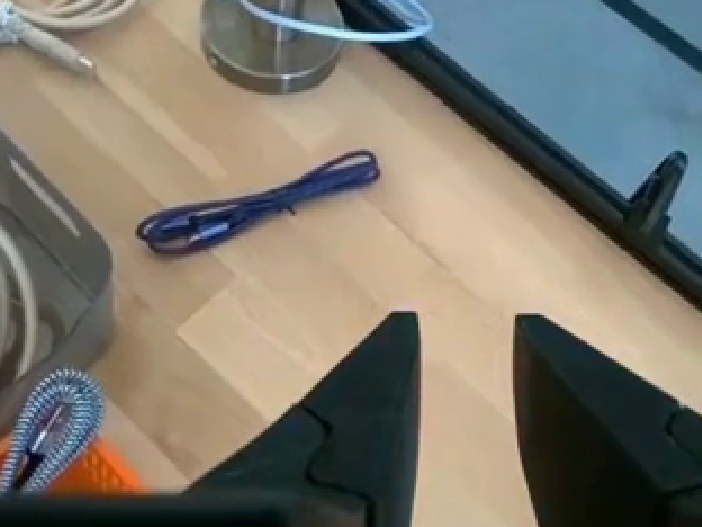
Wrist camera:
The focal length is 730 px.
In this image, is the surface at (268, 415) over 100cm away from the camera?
no
